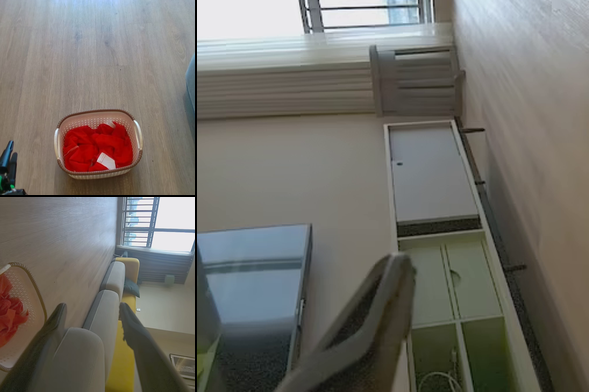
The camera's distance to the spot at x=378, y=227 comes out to 9.4 ft.
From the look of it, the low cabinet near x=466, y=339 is 5.9 ft from the camera.
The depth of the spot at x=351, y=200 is 10.1 ft.
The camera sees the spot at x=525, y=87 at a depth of 6.5 ft.
